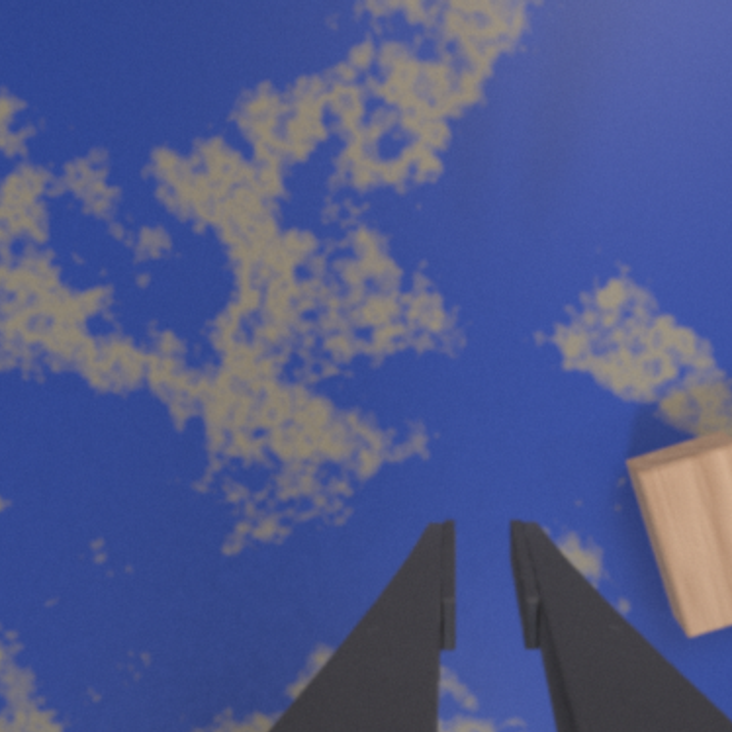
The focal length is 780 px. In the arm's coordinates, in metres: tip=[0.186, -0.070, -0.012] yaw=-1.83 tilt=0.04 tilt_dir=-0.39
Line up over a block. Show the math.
Block: pixel (707, 533)
Going straight down, the gripper lands at: (474, 463)
Error right in the picture ≈ 0.059 m
Error up in the picture ≈ -0.015 m
Picture right, in the arm's axes = (cos(yaw), sin(yaw)) = (cos(-1.83), sin(-1.83)) = (-0.256, -0.967)
Picture up, in the arm's axes = (-sin(yaw), cos(yaw)) = (0.967, -0.256)
Move = error right × picture right + error up × picture up = 0.059 × (-0.256, -0.967) + (-0.015) × (0.967, -0.256) = (-0.030, -0.053) m
Goal = tip + move = (0.186, -0.070) + (-0.030, -0.053) = (0.156, -0.123) m
Distance to move = √((-0.030)² + (-0.053)²) = 0.061 m
Lined up before moving (within 0.02 m)? 0.061 ≥ 0.02, so no
